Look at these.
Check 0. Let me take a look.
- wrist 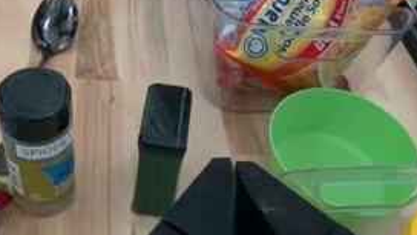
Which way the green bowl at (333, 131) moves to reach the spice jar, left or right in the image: left.
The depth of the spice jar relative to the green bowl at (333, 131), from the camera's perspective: closer.
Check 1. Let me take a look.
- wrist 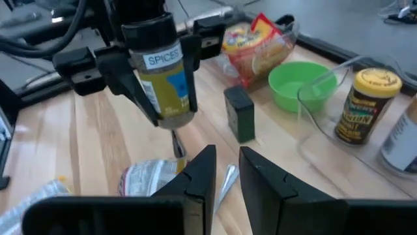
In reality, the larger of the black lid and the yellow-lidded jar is the yellow-lidded jar.
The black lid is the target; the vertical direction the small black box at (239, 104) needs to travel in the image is up.
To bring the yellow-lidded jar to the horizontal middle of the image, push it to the left.
